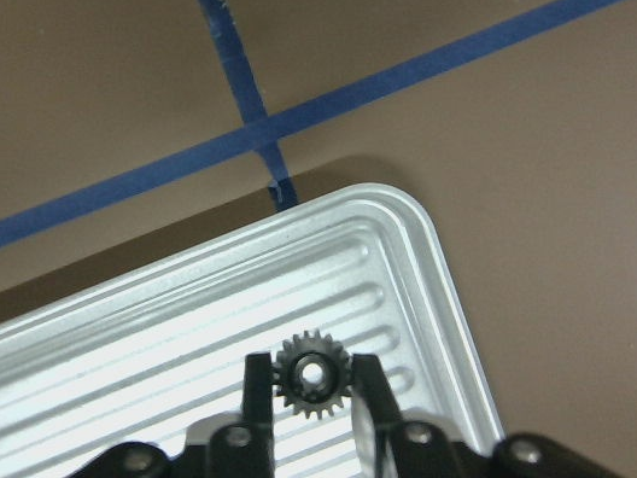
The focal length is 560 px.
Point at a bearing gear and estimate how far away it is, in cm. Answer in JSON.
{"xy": [311, 368], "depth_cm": 15.1}
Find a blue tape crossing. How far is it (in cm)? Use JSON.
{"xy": [263, 133], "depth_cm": 22.3}
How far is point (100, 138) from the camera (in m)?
0.218
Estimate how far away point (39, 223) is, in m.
0.221
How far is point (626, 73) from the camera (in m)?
0.231
